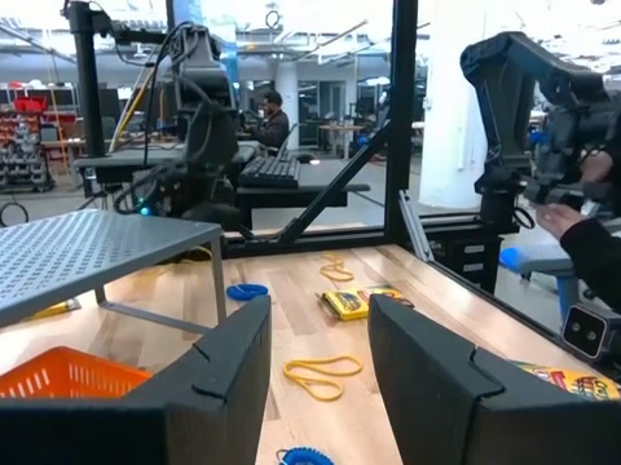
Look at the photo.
Which sits closer to the camera, point (465,158) or point (329,308), in this frame?
Answer: Point (329,308).
Compare the depth of point (110,242) and point (371,274). Which is farther?
Answer: Point (371,274).
In this picture, how far from the camera is point (445,337)? No need to be exact.
Answer: 8 centimeters.
Is point (330,151) less than 500 centimeters from the camera? (Y/N)
Answer: Y.
How far is point (330,151) from point (445,337)? No need to be exact.
Answer: 428 centimeters.
How far does the camera sit from point (307,52)? No need to be exact.
Answer: 424 centimeters.
how far is point (110,242) from point (307,52) in real life
No need to be exact.
Answer: 426 centimeters.
